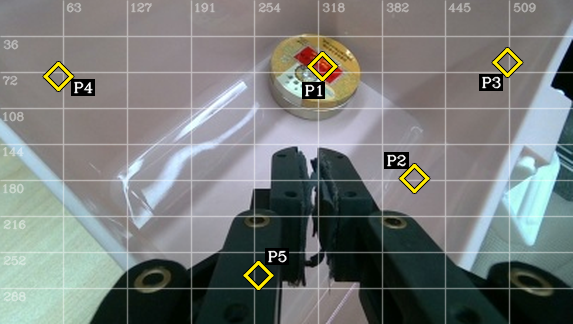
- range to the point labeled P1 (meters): 0.23
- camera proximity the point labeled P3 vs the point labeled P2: point labeled P3
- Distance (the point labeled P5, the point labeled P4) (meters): 0.14
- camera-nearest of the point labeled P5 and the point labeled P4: point labeled P5
